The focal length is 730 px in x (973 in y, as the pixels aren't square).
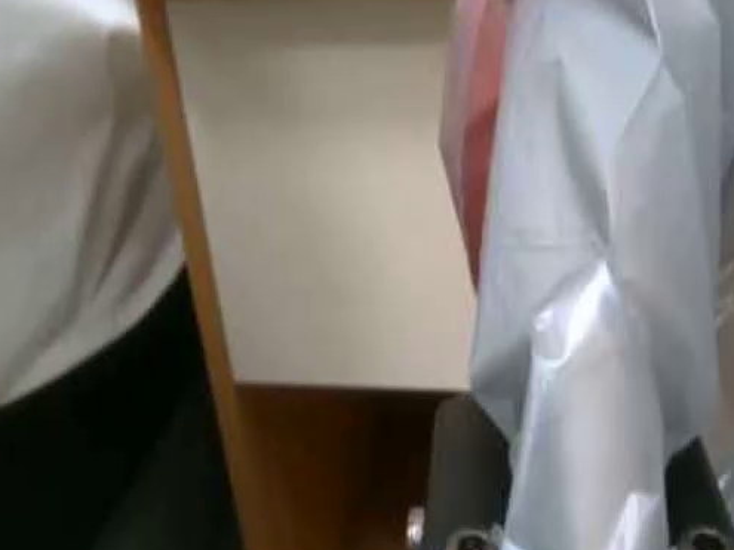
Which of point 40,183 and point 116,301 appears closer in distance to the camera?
point 40,183

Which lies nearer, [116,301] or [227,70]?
[227,70]

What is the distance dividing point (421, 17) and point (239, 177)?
0.10m

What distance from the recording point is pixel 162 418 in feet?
1.75

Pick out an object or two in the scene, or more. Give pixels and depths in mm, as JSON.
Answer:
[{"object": "table", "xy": [319, 190], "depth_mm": 341}, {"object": "garbage bag", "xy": [601, 544], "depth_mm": 89}]

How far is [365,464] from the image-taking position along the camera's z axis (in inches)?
25.09

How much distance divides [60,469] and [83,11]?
7.04 inches

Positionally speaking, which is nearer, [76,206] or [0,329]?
[0,329]

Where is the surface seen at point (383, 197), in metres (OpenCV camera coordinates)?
(0.009, -0.026, 0.334)

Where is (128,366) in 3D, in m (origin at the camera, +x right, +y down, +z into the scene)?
(-0.144, 0.043, 0.471)

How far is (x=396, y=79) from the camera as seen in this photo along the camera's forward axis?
1.025 feet

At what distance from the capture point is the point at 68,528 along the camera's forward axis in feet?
1.40

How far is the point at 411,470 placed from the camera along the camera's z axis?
662 mm

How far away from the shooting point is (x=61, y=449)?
41.3 centimetres

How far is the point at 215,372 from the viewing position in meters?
0.39

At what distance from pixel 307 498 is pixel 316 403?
1.96 inches

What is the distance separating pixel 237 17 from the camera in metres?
0.32

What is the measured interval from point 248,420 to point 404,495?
266 millimetres
